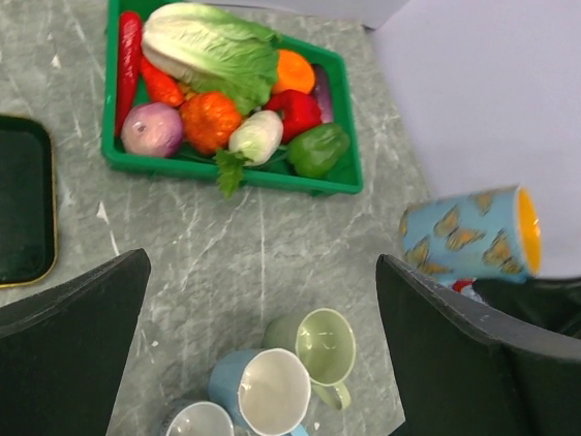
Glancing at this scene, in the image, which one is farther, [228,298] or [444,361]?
[228,298]

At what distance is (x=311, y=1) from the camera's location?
0.72 metres

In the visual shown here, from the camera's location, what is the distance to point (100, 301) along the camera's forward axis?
4.32 inches

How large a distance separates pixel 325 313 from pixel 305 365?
3.49 inches

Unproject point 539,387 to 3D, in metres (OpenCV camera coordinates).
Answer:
(0.035, 0.024, 0.058)

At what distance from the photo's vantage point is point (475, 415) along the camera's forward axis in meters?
0.08

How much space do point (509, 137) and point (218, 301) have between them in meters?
0.58

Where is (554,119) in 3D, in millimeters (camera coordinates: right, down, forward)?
(428, -160, 663)

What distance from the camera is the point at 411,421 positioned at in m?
0.11

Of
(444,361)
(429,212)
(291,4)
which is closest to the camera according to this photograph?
(444,361)

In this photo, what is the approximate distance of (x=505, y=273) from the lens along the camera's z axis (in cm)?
36.5

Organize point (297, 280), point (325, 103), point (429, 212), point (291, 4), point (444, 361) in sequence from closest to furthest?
point (444, 361)
point (429, 212)
point (297, 280)
point (325, 103)
point (291, 4)

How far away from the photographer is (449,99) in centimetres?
78.5

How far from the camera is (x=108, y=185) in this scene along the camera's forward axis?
18.56 inches

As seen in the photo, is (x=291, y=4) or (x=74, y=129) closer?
(x=74, y=129)

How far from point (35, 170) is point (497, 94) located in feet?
2.38

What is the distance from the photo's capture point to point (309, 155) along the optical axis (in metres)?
0.57

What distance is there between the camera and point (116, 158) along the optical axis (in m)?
0.42

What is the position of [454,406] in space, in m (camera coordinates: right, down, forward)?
(0.034, 0.039, 0.086)

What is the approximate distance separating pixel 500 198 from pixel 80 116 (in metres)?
0.47

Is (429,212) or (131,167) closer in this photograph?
(429,212)

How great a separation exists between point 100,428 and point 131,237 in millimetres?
386

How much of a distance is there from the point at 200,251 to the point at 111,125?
0.18 meters
